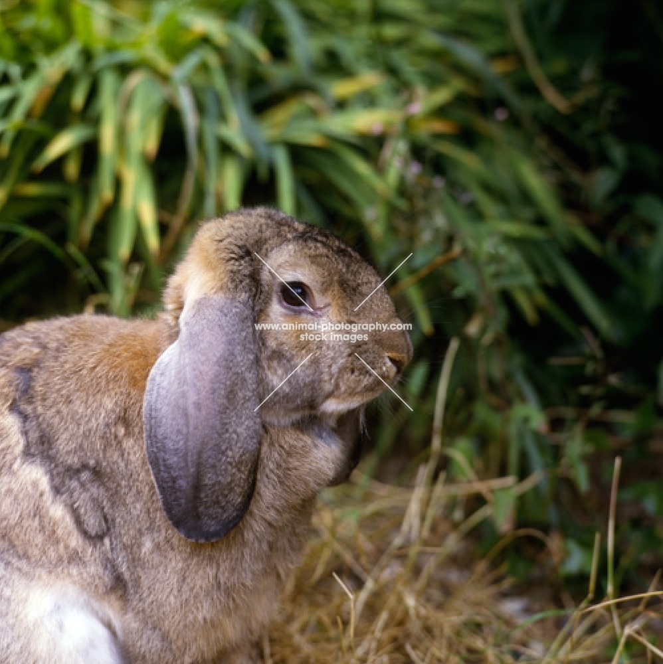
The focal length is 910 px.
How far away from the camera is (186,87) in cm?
417

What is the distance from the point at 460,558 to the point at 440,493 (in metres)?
0.35

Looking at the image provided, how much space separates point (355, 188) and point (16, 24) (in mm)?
1750

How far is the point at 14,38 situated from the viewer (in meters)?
4.21

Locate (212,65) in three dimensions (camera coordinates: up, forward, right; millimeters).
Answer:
(1272, 4352, -566)

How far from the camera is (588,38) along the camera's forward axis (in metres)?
4.77

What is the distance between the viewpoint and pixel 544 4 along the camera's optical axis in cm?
478

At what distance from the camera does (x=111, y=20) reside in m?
4.60

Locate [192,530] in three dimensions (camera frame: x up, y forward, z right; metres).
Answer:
(-0.51, 2.35, -0.36)

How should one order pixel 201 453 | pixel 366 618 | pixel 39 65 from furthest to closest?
pixel 39 65
pixel 366 618
pixel 201 453

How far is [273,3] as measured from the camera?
180 inches

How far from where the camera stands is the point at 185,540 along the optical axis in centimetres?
245

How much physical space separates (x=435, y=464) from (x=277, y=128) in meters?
1.80

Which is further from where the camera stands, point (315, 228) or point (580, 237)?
point (580, 237)

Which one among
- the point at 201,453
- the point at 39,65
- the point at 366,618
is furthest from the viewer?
the point at 39,65

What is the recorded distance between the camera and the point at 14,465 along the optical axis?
2465 mm

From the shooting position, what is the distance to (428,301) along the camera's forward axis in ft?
13.6

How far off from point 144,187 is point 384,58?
139cm

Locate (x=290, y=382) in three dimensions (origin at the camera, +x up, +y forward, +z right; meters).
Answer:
(-0.14, 2.47, -0.11)

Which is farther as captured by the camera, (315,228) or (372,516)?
(372,516)

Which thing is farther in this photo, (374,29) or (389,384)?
(374,29)

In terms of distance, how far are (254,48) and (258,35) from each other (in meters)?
0.36

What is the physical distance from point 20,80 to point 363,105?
5.30 feet
